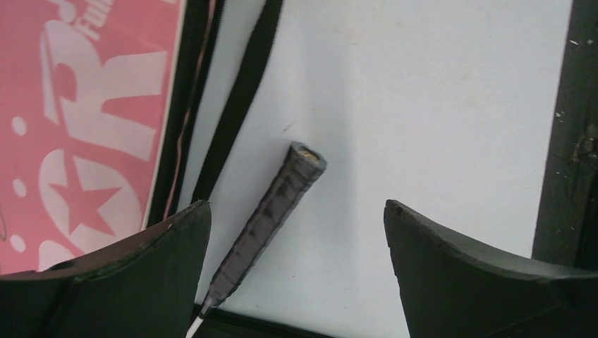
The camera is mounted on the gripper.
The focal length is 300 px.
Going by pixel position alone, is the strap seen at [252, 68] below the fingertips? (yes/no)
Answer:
No.
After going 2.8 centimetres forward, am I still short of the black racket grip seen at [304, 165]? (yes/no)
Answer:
Yes.
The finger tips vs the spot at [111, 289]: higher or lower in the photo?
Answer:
Higher.
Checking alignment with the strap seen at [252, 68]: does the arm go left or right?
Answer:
left
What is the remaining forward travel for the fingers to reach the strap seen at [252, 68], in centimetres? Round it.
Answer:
12
